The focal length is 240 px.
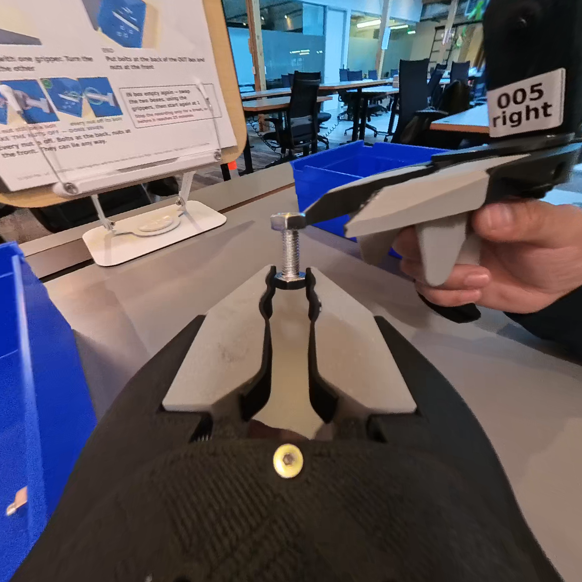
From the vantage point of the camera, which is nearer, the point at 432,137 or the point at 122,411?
the point at 122,411

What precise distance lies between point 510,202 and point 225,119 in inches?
15.46

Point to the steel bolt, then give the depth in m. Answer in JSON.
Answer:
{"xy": [289, 245], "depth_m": 0.126}

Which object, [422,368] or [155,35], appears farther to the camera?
[155,35]

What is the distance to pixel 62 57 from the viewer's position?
252 mm

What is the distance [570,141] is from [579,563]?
0.228 m

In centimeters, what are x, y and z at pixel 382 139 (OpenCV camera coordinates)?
(167.1, -277.4, 446.4)

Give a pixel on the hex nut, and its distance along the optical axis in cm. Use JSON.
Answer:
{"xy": [289, 279], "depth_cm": 13.0}

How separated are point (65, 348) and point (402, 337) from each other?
264mm

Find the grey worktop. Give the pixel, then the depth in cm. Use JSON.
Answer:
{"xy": [521, 412], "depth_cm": 19.1}

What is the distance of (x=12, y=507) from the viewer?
0.500ft

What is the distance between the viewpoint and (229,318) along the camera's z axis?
0.304 ft

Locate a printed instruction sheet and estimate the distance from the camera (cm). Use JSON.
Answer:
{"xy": [110, 94], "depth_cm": 28.4}

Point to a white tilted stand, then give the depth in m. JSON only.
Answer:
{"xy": [151, 233], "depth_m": 0.431}

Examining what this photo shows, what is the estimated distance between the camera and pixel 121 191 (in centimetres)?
145.7

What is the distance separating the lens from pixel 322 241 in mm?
402

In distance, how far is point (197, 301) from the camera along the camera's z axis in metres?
0.304

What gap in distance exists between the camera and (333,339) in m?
0.084

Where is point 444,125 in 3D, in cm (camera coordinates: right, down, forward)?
(86.5, -93.3, 137.6)

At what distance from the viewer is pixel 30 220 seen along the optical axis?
93.81 inches

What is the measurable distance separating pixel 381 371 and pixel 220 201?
56.6cm

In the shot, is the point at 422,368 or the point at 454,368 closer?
the point at 422,368
